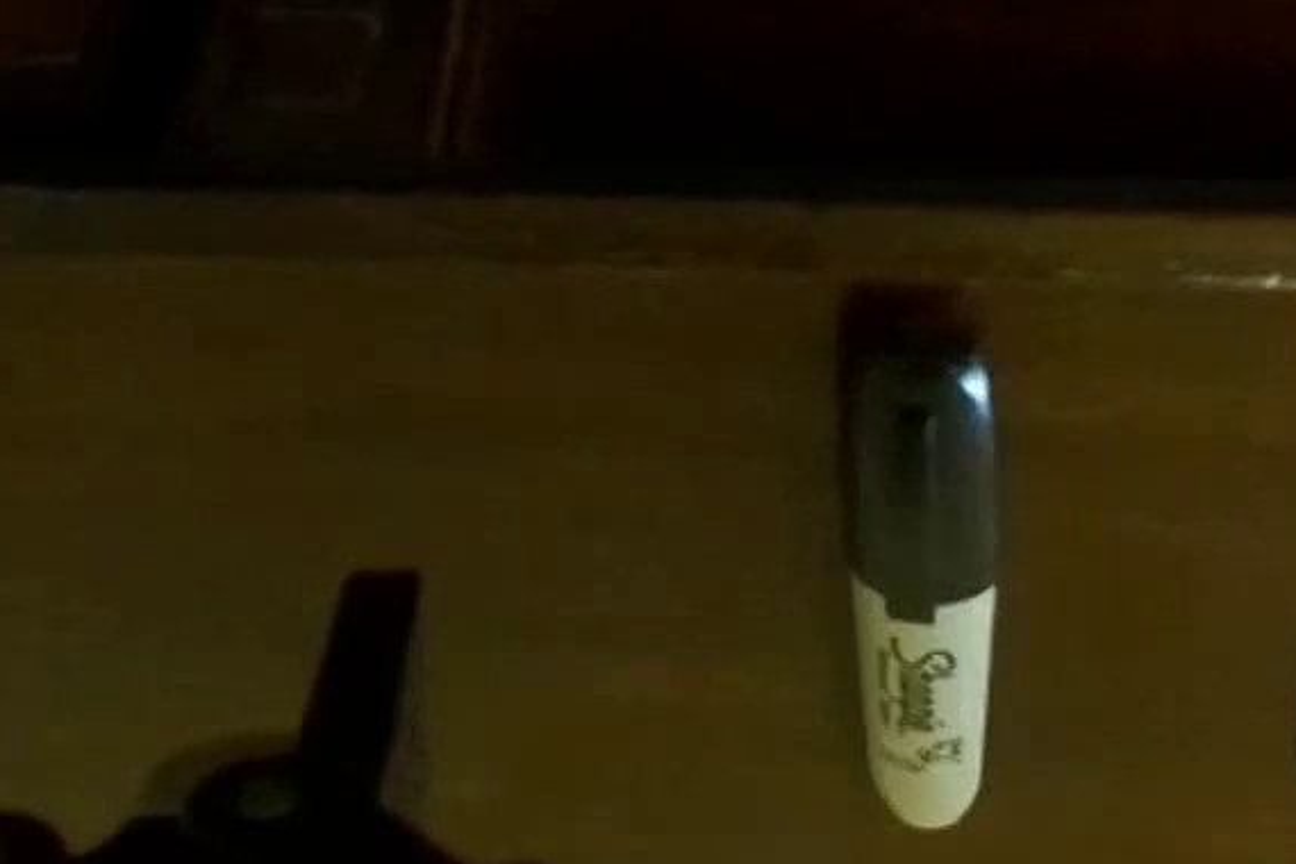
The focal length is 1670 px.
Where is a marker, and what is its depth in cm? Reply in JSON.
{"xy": [915, 378], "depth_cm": 22.0}
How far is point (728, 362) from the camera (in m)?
0.228
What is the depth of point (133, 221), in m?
0.216
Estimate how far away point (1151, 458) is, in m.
0.241
